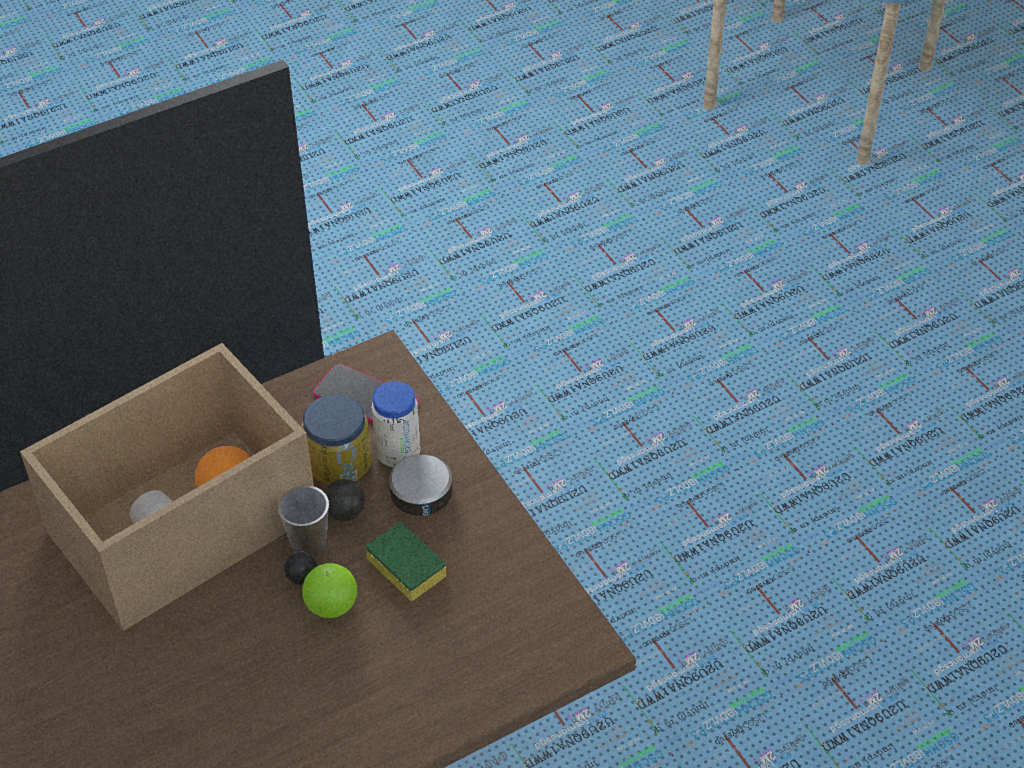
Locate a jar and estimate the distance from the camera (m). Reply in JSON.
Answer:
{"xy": [337, 438], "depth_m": 2.314}

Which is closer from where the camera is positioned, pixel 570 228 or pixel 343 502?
pixel 343 502

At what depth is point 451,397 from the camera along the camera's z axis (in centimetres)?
344.3

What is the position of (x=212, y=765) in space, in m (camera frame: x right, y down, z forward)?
(-0.360, 0.459, 2.102)

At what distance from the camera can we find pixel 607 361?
11.500 feet

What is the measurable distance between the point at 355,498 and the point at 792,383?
4.566 ft

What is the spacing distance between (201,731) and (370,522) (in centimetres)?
37.0

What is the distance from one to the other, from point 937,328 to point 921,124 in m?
0.644

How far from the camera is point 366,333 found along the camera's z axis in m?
3.558

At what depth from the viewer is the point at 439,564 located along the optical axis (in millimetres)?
2262

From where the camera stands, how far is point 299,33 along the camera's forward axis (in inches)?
166.08

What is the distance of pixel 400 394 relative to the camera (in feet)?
7.666

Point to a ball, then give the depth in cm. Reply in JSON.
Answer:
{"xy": [345, 499], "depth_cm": 230.5}

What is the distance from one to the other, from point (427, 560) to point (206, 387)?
384 millimetres

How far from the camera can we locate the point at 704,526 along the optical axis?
3.231 metres

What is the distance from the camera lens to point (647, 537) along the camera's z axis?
3.214 m

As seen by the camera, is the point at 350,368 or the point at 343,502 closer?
the point at 343,502

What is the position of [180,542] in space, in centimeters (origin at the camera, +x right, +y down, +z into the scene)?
(-41.6, 19.9, 219.5)

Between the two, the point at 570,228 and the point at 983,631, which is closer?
the point at 983,631
